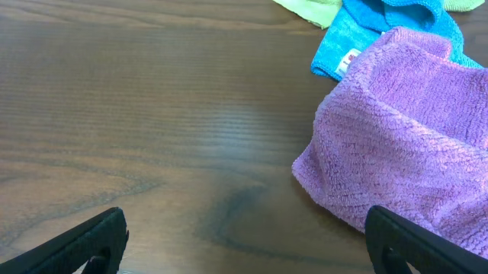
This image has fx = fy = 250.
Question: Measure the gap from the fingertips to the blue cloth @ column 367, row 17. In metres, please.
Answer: It's 0.273 m.

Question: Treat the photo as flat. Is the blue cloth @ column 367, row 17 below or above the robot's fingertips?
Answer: In the photo, the blue cloth @ column 367, row 17 is above the robot's fingertips.

